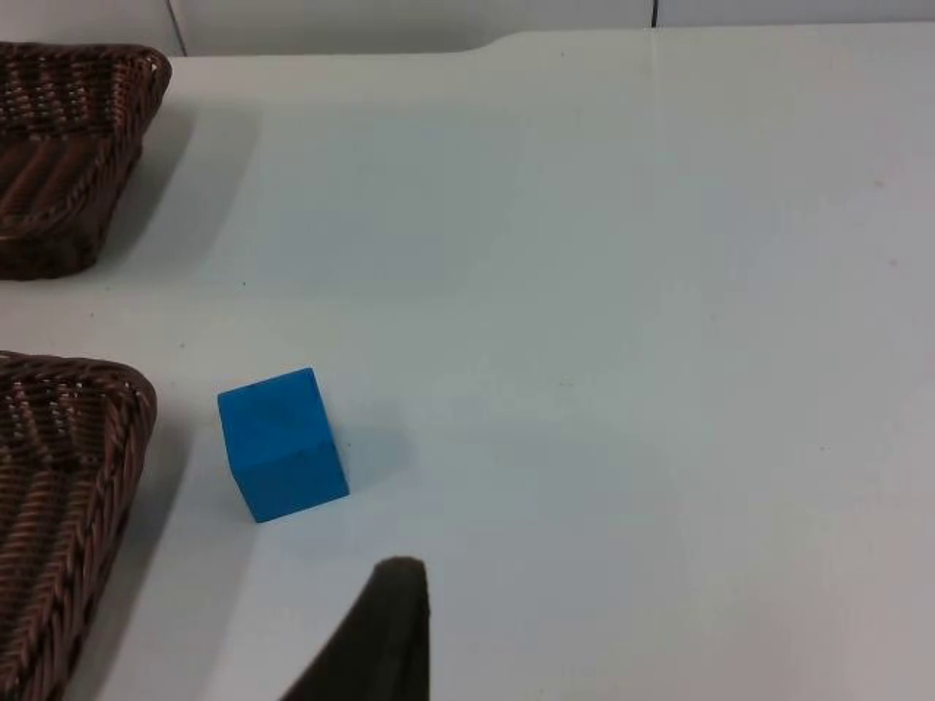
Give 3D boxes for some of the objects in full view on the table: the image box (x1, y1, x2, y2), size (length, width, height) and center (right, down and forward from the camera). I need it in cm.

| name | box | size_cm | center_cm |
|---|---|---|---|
| blue cube | [218, 368, 349, 523] | [5.1, 4.8, 4.7] | [-9.1, 5.0, 44.3] |

